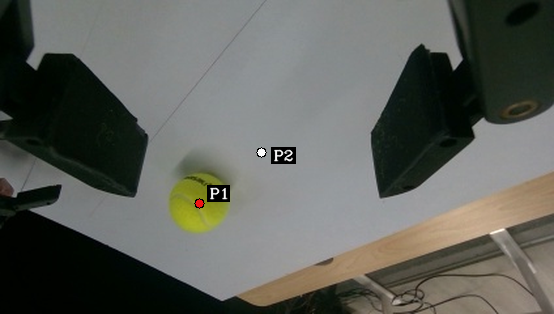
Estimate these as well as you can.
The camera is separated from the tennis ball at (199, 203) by 0.29 m.
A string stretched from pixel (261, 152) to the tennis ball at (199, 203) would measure 0.08 m.
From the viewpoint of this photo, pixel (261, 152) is 0.30 m away.
